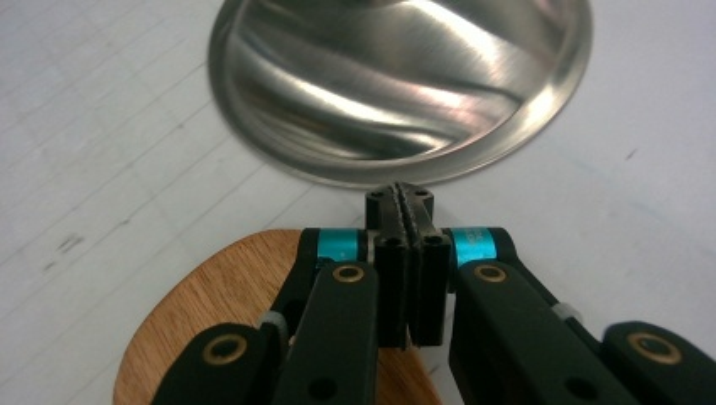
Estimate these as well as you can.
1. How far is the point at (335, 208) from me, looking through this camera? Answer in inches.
4.6 in
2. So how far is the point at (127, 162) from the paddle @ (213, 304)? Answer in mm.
75 mm
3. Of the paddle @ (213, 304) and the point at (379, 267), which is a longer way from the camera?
the paddle @ (213, 304)
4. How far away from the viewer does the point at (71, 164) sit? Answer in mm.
140 mm
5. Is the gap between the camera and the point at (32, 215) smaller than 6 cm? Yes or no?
no
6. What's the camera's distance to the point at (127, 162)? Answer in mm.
136 mm
